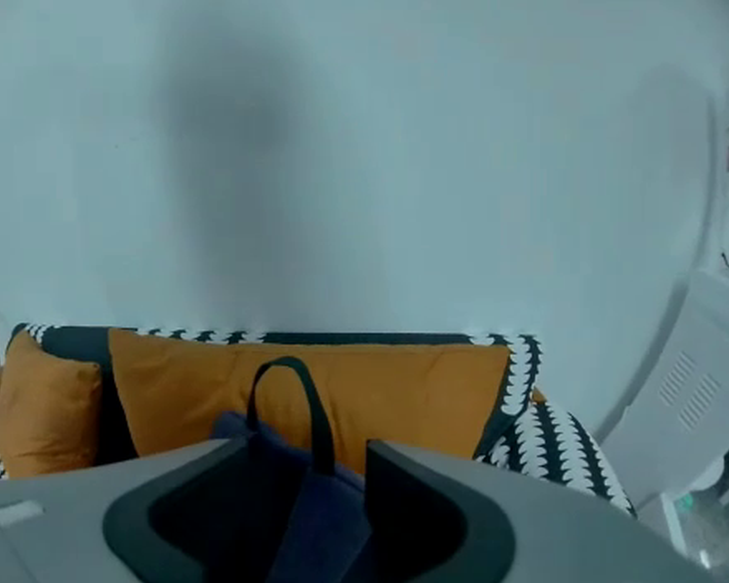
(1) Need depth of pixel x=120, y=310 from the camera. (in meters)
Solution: 0.410 meters
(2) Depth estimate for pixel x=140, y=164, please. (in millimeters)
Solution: 310 millimeters
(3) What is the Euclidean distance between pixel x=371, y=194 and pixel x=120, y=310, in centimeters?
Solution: 59.4 centimeters
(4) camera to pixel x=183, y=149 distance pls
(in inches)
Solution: 12.4 inches
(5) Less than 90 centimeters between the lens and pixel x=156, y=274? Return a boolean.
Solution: True
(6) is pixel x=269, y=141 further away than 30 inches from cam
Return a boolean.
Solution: False
